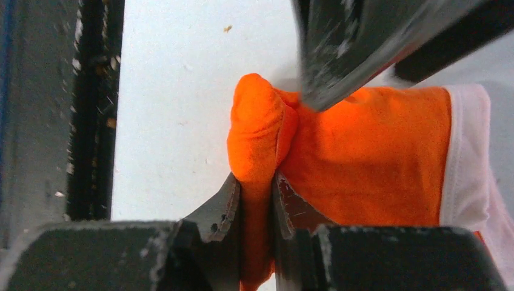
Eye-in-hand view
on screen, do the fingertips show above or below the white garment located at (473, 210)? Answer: above
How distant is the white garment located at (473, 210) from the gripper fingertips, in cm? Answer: roughly 11.2 centimeters
